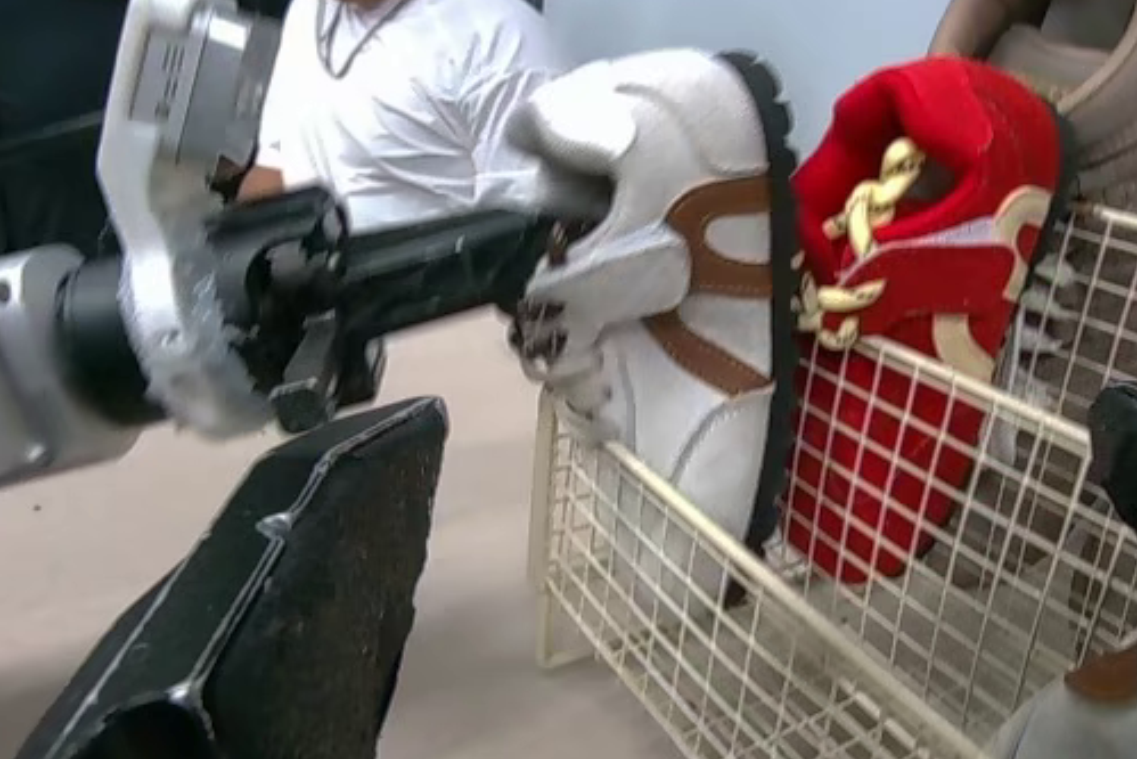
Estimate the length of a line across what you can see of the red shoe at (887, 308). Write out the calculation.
Real size ≈ 15.4 cm
Endpoints: (799, 549), (977, 63)
Size in the image = √((977 − 799)² + (549 − 63)²) = 518 px
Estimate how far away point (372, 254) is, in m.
0.236
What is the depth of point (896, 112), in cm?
23.8
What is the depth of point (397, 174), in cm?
102.4
